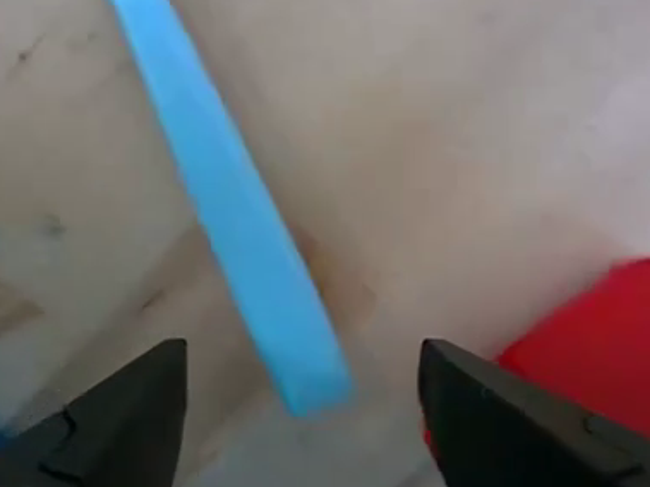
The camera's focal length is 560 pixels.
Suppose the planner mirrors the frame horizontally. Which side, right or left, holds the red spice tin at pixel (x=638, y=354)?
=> Left.
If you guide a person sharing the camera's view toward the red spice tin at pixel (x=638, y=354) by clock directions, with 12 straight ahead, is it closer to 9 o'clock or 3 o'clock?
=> 3 o'clock.
